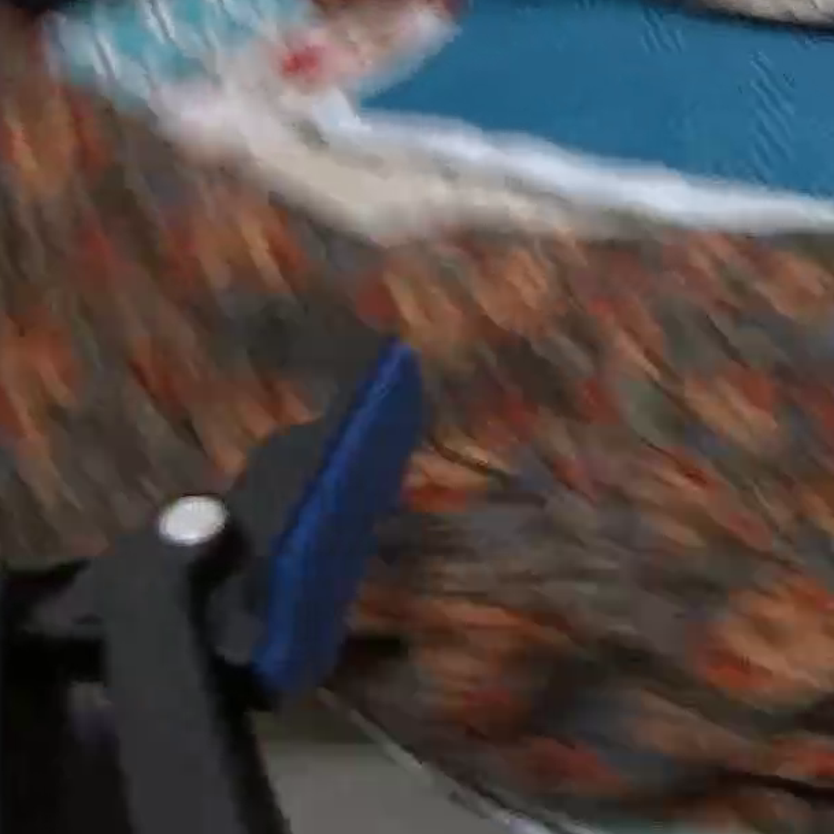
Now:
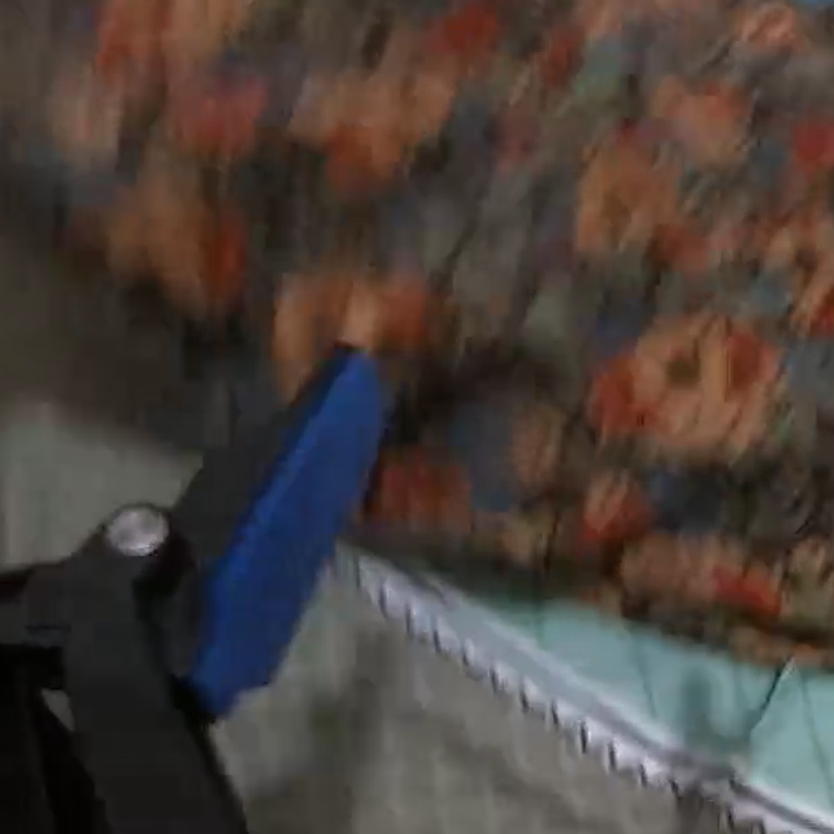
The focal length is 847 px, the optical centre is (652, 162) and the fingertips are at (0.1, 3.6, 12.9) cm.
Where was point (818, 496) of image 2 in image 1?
out of view
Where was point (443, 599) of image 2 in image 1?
out of view
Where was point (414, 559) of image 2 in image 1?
[559, 816]
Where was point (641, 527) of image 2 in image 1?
[742, 747]
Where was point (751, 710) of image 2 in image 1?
out of view
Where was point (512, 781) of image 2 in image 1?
out of view
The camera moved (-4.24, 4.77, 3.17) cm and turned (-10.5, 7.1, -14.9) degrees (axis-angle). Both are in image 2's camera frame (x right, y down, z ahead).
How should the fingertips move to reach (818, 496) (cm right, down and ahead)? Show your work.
Match in image 1: out of view, so can't triangulate
Depth ≈ 24.5 cm
Right of the camera ≈ 5.1 cm
Down from the camera ≈ 10.4 cm
Offset = (right, down, depth) - fingertips = (5.1, 10.4, 24.5) - (0.1, 3.6, 12.9) = (5.0, 6.8, 11.6) cm
Would closing now pinch that exact spot? no
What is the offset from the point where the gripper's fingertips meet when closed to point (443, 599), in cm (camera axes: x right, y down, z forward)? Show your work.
Match in image 1: out of view, so can't triangulate
Depth ≈ 23.2 cm
Right of the camera ≈ -6.5 cm
Down from the camera ≈ 13.6 cm
Offset = (right, down, depth) - fingertips = (-6.5, 13.6, 23.2) - (0.1, 3.6, 12.9) = (-6.6, 10.0, 10.3) cm
Would closing now pinch that exact spot? no
